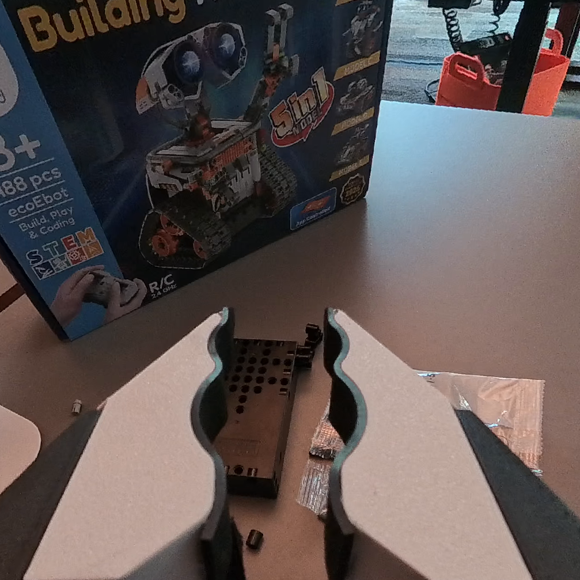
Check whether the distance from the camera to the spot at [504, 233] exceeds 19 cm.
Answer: yes
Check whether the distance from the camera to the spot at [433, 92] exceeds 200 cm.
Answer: yes
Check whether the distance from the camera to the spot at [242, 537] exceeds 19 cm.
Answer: yes
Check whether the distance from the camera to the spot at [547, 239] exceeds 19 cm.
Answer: yes
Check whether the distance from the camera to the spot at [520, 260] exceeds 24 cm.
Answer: yes
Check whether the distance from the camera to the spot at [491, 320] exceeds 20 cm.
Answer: yes
